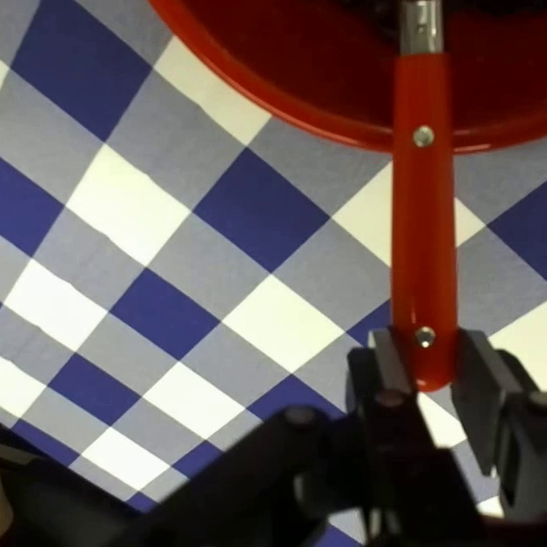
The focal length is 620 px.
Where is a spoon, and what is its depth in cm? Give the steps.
Position in the image: (424, 201)
Edges: (392, 196), (454, 195)
Size in pixels = √((454 − 392)² + (196 − 195)²) = 62 px
True size ≈ 1.6 cm
Depth = focal length × true size / size in pixels = 620 × 1.6 / 62 = 16.0 cm
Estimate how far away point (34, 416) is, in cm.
37.4
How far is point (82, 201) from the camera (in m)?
0.267
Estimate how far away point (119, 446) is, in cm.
37.4
